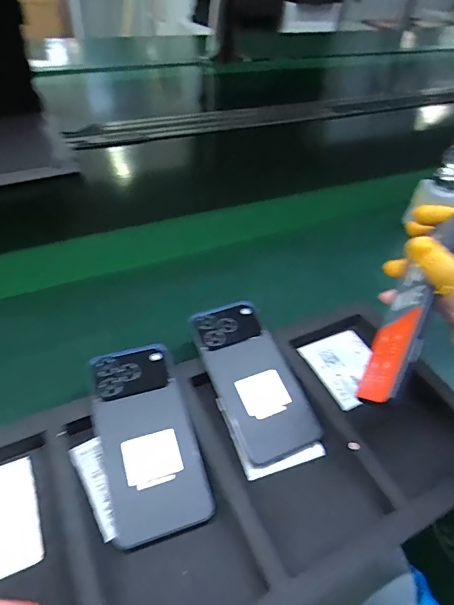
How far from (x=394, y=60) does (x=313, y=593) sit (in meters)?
1.766

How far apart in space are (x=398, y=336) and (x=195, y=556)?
0.229m

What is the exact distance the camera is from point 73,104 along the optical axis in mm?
2407

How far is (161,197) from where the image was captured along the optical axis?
200.5 centimetres

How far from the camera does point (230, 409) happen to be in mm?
379

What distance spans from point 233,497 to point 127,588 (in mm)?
95

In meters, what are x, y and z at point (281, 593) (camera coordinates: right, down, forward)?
(0.037, 0.200, 0.282)

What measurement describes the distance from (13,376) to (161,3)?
2.390 metres

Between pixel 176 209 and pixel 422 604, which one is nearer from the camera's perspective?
pixel 422 604

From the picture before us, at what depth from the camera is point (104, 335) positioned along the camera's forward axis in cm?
46.5

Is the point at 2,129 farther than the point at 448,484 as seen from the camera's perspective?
Yes

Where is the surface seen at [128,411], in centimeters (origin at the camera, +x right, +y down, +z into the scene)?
(-8.6, 9.6, 36.0)

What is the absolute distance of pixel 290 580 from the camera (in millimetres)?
287

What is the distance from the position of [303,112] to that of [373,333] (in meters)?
0.798

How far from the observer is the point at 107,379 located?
0.370 meters

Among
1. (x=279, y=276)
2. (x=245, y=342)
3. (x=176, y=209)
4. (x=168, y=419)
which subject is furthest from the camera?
(x=176, y=209)

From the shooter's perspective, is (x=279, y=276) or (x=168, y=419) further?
(x=279, y=276)

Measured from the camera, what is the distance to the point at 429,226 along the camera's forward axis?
0.355m

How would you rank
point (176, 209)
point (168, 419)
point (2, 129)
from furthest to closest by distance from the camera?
point (176, 209), point (2, 129), point (168, 419)

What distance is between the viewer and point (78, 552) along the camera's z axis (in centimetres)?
28.7

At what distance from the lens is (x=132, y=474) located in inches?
12.98

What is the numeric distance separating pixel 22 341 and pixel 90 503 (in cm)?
20.8

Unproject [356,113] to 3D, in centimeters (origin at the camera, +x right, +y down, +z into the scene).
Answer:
(34.8, -51.0, 110.6)
